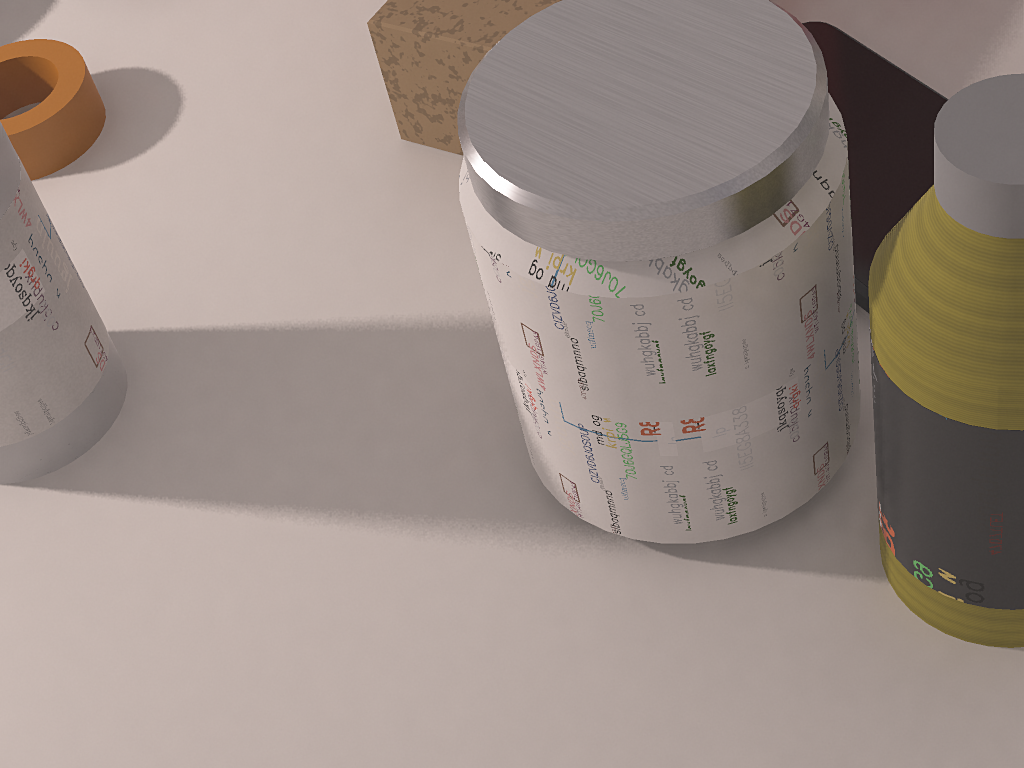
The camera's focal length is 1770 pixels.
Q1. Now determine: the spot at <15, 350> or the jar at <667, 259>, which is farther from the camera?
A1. spot at <15, 350>

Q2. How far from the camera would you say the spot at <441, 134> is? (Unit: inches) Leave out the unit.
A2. 20.9

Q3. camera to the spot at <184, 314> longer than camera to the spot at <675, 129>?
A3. yes

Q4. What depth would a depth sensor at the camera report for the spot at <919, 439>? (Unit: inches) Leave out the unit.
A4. 13.8

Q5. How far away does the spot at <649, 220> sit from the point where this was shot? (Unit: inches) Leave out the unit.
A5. 13.5

